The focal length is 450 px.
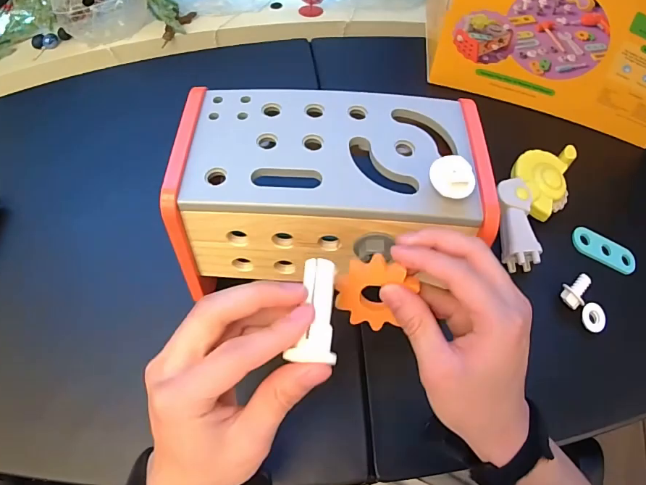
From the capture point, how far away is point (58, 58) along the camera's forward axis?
1231 mm

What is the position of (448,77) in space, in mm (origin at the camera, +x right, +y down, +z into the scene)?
(185, -234, 589)

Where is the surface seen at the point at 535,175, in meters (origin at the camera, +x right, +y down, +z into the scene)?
(0.259, -0.083, 0.492)

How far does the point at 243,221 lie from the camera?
0.33 m

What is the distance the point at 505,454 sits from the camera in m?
0.24

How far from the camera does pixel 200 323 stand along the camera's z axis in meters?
0.22

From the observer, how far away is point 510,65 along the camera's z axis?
0.55m

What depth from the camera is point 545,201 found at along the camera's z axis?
483mm

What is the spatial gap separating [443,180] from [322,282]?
12.6cm

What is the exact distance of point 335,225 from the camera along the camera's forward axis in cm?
33.4

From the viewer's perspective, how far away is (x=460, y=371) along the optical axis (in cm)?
24.1

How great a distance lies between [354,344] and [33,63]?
1516mm

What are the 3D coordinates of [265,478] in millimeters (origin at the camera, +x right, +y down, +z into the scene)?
(-37, 168, 285)

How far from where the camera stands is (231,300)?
0.717ft

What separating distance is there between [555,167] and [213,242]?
42.1 centimetres
